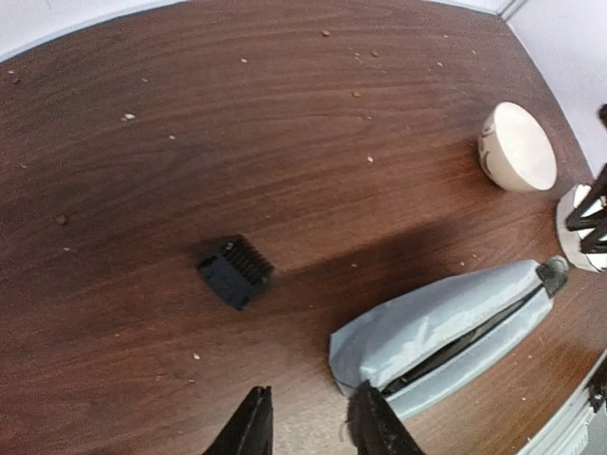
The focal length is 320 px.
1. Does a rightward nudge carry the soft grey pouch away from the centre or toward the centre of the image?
away from the centre
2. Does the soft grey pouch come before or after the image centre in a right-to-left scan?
before
